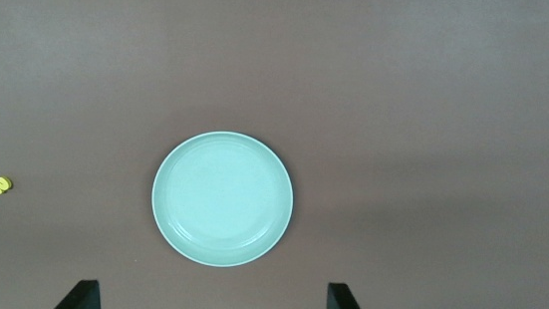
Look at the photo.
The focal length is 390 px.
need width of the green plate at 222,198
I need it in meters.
roughly 0.201 meters
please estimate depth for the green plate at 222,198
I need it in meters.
roughly 0.563 meters
